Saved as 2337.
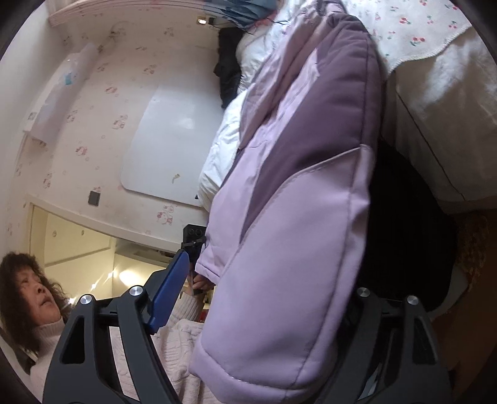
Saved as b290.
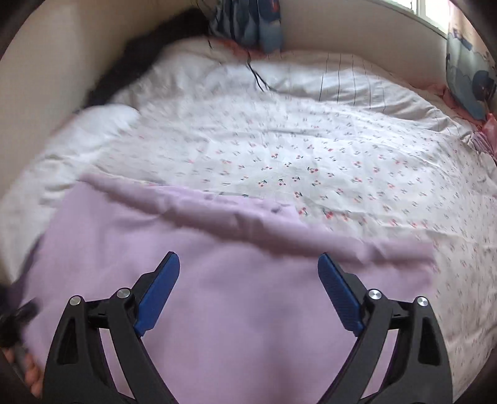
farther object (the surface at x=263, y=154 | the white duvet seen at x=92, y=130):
white duvet seen at x=92, y=130
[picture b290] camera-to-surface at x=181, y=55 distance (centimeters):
58.7
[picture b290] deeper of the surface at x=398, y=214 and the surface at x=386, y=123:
surface at x=386, y=123
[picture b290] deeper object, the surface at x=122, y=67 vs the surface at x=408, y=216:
surface at x=122, y=67
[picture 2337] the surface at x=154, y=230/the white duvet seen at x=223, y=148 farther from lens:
surface at x=154, y=230
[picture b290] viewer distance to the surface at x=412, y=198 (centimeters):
27.1
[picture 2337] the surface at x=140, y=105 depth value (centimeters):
114.5
